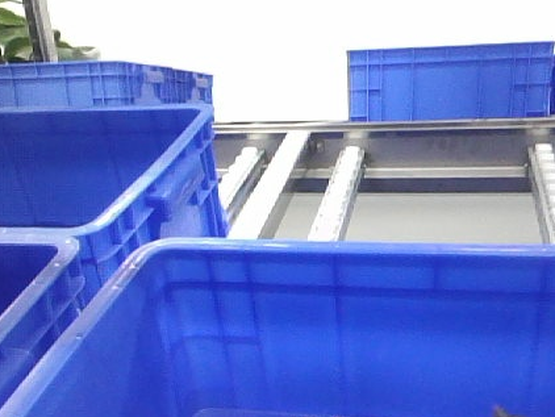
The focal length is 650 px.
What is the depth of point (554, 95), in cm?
165.8
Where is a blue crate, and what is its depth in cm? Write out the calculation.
Position in the image: (493, 79)
Edges: (349, 85), (550, 78)
Size in pixels = √((550 − 349)² + (85 − 78)²) = 201 px
True size ≈ 41.9 cm
Distance = focal length × true size ÷ size in pixels = 650 × 41.9 ÷ 201 = 135.5 cm
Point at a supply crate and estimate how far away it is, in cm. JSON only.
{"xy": [75, 84], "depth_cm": 154.9}
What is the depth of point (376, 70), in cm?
141.6
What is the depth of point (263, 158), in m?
1.11
